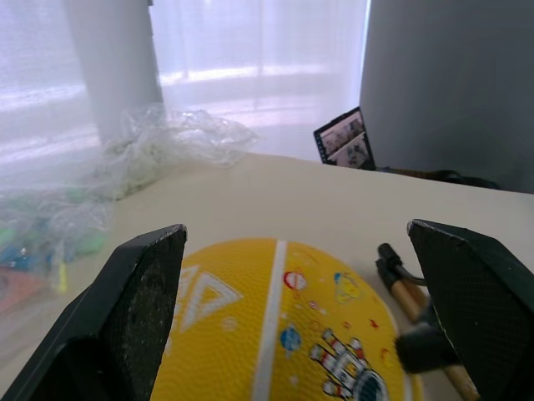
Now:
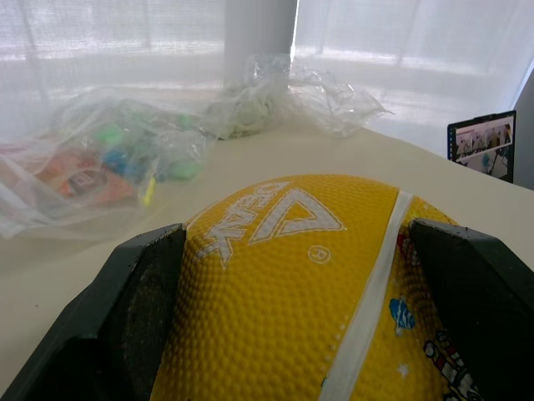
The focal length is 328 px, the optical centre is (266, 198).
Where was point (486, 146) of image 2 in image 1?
[347, 140]
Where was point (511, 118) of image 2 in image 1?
[357, 113]
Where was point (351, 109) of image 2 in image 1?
[231, 140]
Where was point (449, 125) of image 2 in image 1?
[314, 132]
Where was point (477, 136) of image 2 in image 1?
[337, 135]
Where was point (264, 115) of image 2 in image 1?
[153, 166]
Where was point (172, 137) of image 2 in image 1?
[68, 214]
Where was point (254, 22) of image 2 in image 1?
[117, 78]
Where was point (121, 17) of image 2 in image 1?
out of view
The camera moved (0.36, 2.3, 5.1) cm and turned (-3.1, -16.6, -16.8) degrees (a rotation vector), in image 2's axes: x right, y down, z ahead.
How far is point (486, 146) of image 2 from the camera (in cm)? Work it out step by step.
Match in image 1: (347, 140)
Lens distortion: small
With the camera's turn undone = (347, 140) rotated by (3.1, 16.6, 16.8) degrees = (478, 158)
Parallax in y = 158 − 146 = 12 px
Pixels from centre = 158 − 198 = -40 px
Depth = (focal length × move down − pixels from centre × move ahead) / parallax = (328 × 2.3 − (-40) × 5.1) / 12 = (754.4 − (-204)) / 12 = 958.4 / 12 = 79.9 cm
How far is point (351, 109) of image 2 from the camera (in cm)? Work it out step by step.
Match in image 1: (231, 140)
Lens distortion: small
With the camera's turn undone = (231, 140) rotated by (3.1, 16.6, 16.8) degrees = (347, 127)
Parallax in y = 127 − 109 = 18 px
Pixels from centre = 127 − 198 = -71 px
Depth = (focal length × move down − pixels from centre × move ahead) / parallax = (328 × 2.3 − (-71) × 5.1) / 18 = (754.4 − (-362.1)) / 18 = 1116.5 / 18 = 62.0 cm
